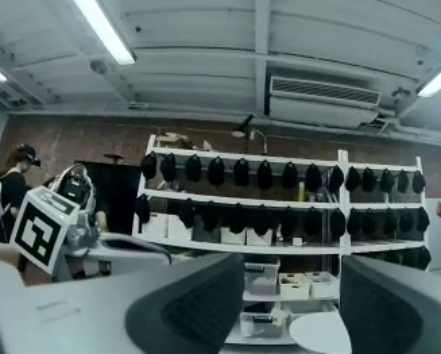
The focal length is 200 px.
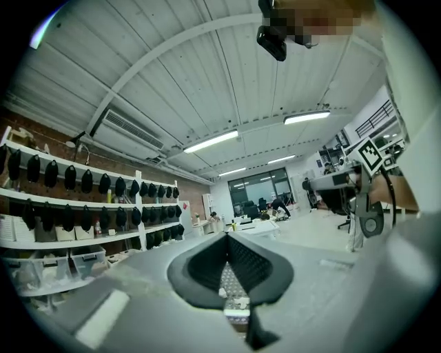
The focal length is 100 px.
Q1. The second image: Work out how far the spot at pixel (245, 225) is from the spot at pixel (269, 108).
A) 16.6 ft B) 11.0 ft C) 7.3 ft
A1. C

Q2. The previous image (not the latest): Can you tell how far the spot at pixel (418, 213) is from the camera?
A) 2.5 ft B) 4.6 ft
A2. B

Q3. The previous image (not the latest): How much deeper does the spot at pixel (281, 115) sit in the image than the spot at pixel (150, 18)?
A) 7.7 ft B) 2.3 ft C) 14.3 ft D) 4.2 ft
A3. B

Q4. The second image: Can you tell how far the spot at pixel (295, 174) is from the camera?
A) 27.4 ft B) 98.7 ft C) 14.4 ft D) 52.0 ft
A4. C

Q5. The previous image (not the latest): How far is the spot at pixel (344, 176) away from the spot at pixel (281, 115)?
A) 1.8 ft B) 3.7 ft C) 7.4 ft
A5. B

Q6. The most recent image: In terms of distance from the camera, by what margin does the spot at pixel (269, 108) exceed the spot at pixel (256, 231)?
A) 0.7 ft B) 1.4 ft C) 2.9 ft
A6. B

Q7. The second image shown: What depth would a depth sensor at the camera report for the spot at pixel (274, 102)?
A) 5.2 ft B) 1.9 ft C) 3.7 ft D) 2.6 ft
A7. A

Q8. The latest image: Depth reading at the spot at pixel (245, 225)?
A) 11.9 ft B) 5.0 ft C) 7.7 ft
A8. B

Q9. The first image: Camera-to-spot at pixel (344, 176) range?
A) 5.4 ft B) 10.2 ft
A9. A

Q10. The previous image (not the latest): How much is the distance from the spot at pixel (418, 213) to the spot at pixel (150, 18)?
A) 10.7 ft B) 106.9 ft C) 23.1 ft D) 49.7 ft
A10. A

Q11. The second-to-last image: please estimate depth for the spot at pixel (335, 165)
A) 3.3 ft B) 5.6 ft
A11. B

